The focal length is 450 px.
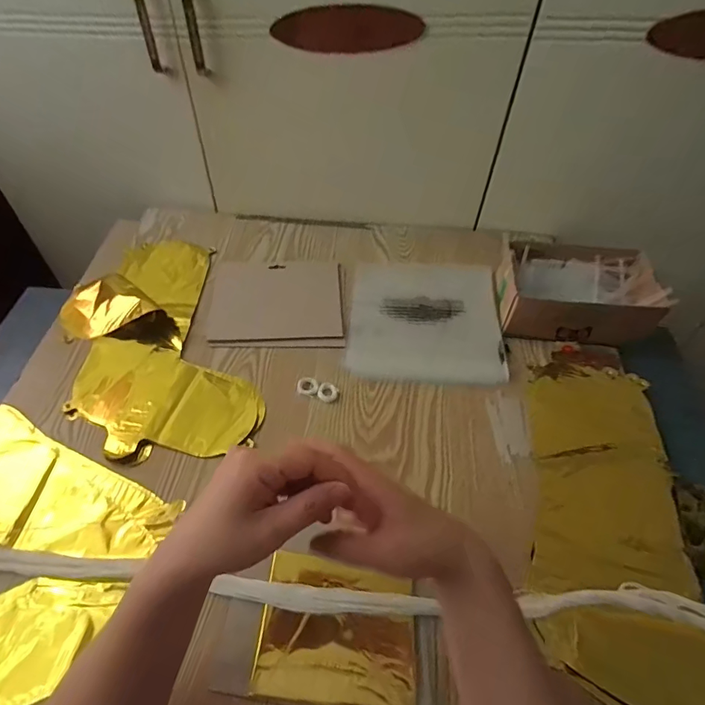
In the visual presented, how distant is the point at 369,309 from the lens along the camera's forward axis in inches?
29.75

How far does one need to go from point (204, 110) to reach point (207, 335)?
0.35m

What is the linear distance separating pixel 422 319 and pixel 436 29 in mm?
364

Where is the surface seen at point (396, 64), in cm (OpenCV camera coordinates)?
(5.4, -38.1, 65.4)

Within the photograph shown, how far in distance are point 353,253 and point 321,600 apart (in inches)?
21.43

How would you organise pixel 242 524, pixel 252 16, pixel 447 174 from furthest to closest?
pixel 447 174
pixel 252 16
pixel 242 524

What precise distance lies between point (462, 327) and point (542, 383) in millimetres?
182

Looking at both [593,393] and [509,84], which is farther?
[509,84]

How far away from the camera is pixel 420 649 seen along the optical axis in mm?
385

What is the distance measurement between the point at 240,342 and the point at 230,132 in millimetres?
341

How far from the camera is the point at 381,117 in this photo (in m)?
0.69

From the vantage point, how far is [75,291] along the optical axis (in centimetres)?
67.0

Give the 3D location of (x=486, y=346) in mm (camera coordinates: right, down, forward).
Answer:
(210, -4, 747)

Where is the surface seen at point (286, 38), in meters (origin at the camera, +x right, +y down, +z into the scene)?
(-0.094, -0.416, 0.641)

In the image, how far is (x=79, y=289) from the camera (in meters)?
0.67

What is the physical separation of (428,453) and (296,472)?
0.994 ft

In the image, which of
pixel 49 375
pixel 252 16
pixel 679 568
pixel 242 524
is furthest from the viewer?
pixel 252 16

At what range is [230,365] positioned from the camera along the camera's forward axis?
59.9 centimetres

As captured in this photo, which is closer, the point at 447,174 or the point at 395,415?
the point at 395,415

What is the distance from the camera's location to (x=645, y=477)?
20.25 inches

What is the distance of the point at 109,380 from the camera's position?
0.57m

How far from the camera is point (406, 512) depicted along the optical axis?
28.2 centimetres

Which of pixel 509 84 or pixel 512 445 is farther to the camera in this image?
pixel 509 84
